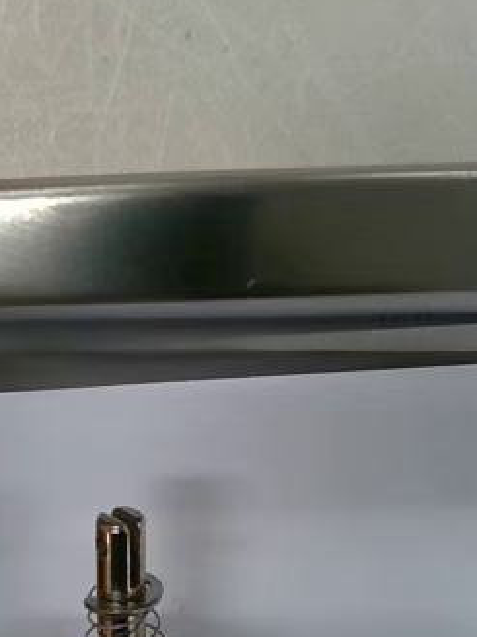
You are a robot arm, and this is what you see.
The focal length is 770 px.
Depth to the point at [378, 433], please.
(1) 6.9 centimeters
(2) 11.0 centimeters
2

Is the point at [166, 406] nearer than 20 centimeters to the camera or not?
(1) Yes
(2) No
1

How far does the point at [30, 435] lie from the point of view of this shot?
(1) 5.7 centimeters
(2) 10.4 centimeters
2

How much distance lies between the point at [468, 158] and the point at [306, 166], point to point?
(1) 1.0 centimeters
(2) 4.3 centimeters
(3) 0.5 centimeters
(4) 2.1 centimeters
4

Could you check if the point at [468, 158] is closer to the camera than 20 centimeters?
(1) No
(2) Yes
2

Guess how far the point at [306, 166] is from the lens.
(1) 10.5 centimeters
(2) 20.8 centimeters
1

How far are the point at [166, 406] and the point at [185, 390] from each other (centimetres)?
0.3 centimeters

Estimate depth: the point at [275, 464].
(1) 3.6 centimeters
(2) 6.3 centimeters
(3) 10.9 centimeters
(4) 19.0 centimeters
3

